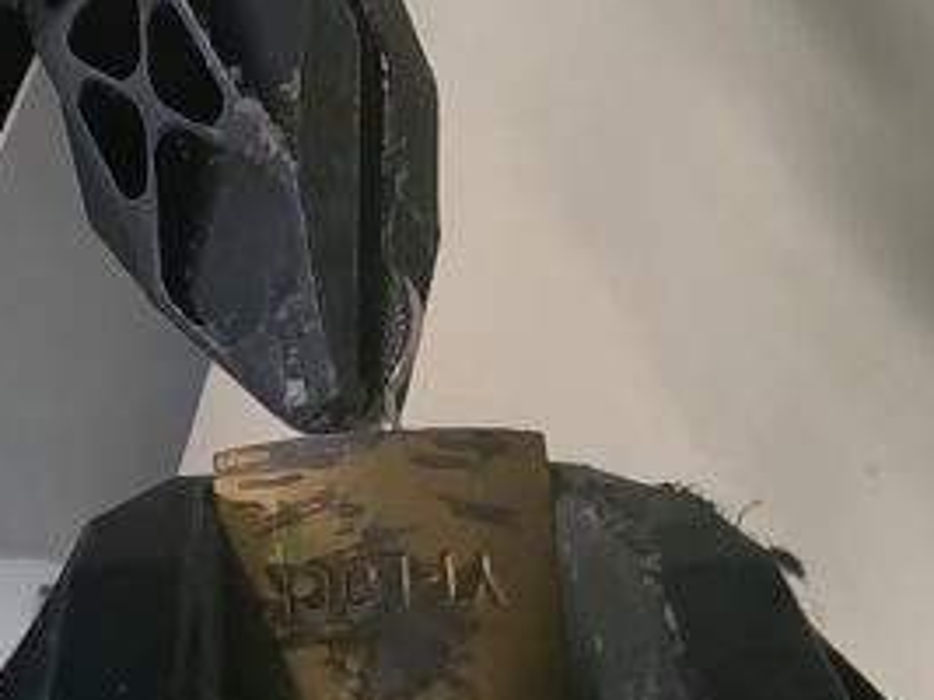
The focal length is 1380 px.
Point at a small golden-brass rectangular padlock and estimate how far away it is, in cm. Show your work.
Pixel: (397, 547)
Edge pixels: (259, 615), (556, 600)
Apparent size = √((556 - 259)² + (615 - 600)²) = 297 px
True size ≈ 2.0 cm
Depth = focal length × true size / apparent size = 1380 × 2.0 / 297 = 9.3 cm
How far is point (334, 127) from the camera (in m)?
0.107
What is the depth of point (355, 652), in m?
0.089
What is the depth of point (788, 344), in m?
0.234
